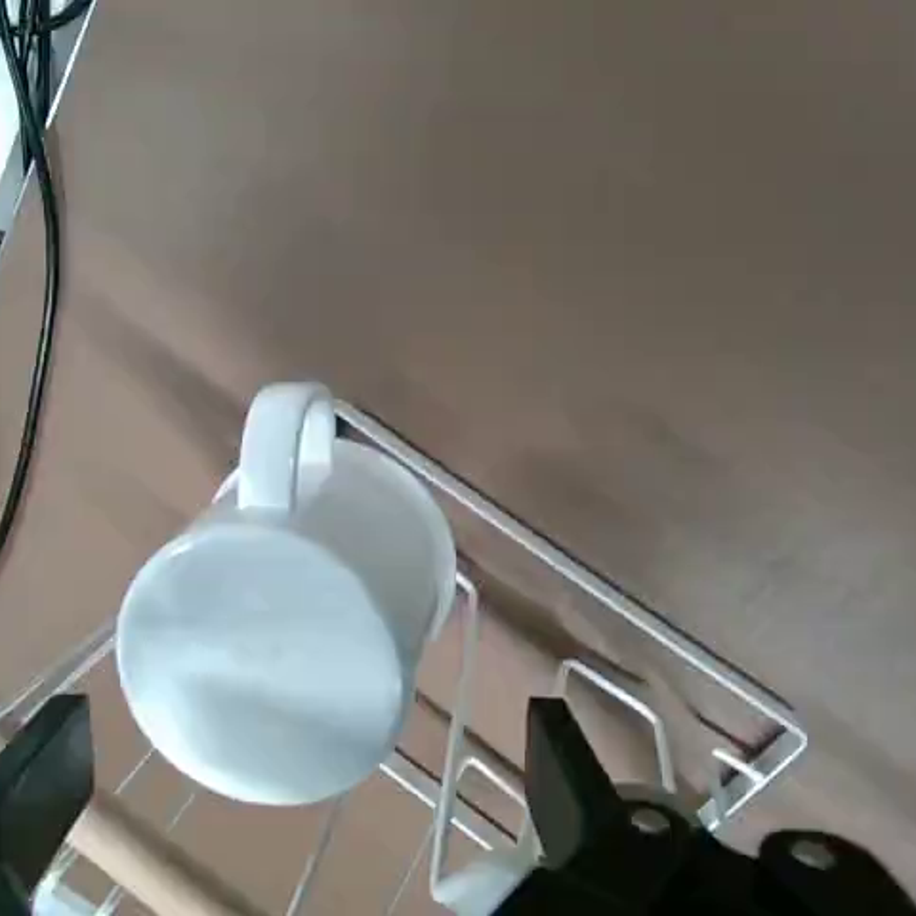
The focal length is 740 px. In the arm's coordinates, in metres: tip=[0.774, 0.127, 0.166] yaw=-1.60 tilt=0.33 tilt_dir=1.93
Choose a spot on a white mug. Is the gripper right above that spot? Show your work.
White mug: at (283, 640)
Going straight down, the gripper lands at: (313, 708)
Error right in the image ≈ -0.005 m
Error up in the image ≈ 0.015 m
Image right, in the arm's axes = (cos(yaw), sin(yaw)) = (cos(-1.60), sin(-1.60)) = (-0.029, -1.000)
Image up, in the arm's axes = (-sin(yaw), cos(yaw)) = (1.000, -0.029)
Move = error right × image right + error up × image up = -0.005 × (-0.029, -1.000) + 0.015 × (1.000, -0.029) = (0.015, 0.005) m
Target = tip + move = (0.774, 0.127) + (0.015, 0.005) = (0.789, 0.132) m
Distance to move = √(0.015² + 0.005²) = 0.016 m
Lined up (within 0.02 m)? 0.016 < 0.02, so yes
